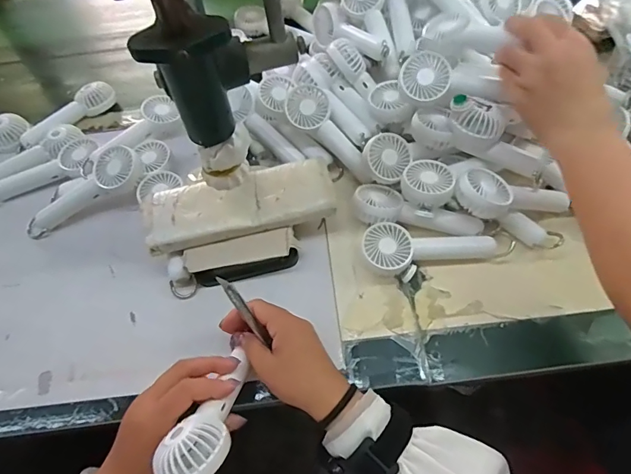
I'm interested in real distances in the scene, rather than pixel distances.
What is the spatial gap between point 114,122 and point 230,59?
1.177ft

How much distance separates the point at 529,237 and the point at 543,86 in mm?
163

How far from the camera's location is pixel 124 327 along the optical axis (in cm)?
48.0

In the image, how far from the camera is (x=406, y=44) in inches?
22.18

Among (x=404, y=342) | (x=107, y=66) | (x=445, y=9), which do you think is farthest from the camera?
(x=107, y=66)

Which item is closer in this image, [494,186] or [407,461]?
[407,461]

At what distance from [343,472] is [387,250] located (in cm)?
21.8

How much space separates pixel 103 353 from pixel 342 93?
42.1cm

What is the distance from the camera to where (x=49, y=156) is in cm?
58.8

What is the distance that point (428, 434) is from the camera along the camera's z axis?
0.377 metres

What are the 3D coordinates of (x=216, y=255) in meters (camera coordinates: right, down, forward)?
(-0.109, 0.020, 0.489)

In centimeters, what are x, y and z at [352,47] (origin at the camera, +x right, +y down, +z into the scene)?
(4.7, -24.4, 56.4)

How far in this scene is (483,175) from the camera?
474mm

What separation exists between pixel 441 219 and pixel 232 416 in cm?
30.2

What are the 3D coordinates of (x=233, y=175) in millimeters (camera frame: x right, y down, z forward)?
(-82, -62, 442)

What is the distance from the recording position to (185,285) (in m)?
0.499

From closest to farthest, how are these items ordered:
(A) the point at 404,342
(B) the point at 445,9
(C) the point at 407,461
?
(C) the point at 407,461
(A) the point at 404,342
(B) the point at 445,9

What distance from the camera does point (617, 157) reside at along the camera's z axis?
37.4 centimetres

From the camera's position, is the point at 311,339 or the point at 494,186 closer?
the point at 311,339

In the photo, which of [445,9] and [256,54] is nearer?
[256,54]

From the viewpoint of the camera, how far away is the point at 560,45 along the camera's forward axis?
404 millimetres

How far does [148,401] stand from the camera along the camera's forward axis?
14.61 inches

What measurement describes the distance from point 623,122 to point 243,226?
1.527ft
